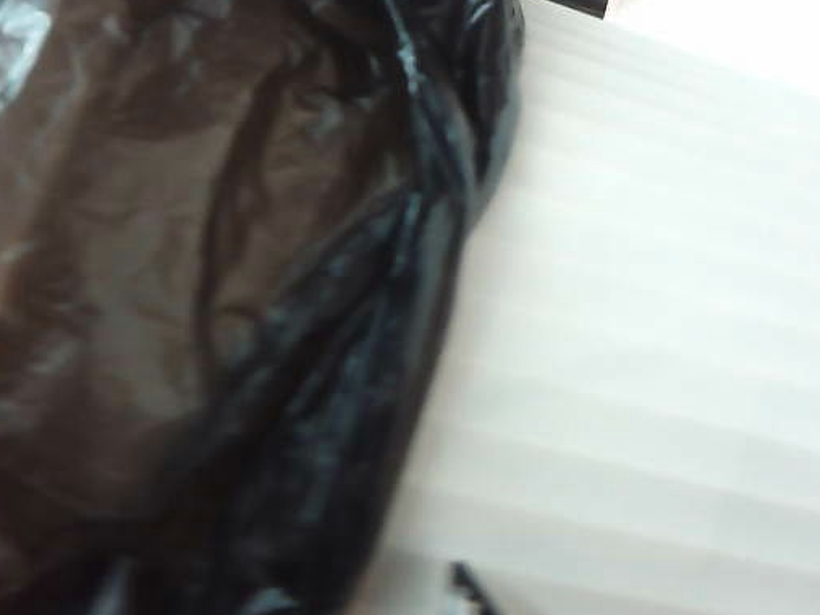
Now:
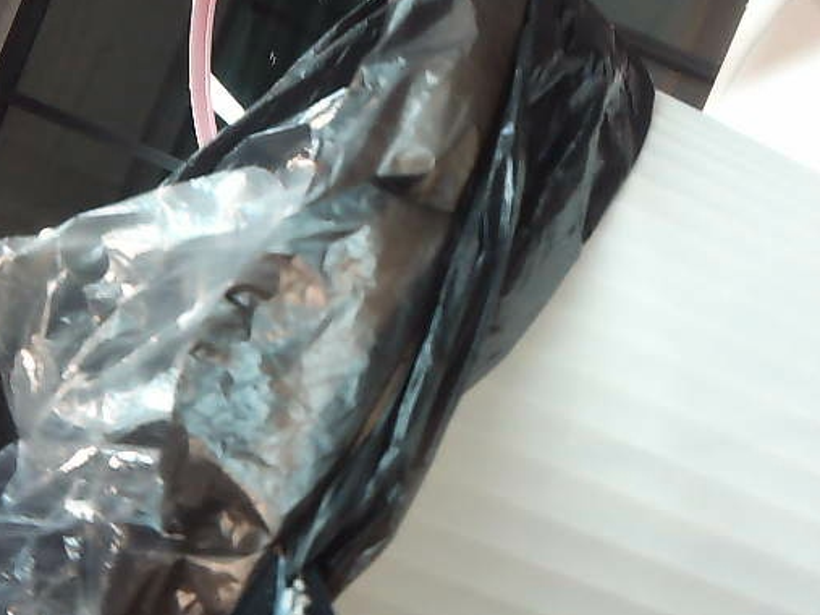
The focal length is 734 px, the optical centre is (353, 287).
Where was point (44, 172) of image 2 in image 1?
out of view
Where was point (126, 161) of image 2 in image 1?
hidden
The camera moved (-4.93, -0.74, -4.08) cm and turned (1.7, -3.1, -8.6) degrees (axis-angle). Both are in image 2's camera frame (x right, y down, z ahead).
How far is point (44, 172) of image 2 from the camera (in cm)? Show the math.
Match in image 1: out of view, so can't triangulate
Depth by eye ≈ 311.3 cm
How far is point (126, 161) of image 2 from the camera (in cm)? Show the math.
Match in image 1: hidden, so can't triangulate
Depth by eye ≈ 312.1 cm
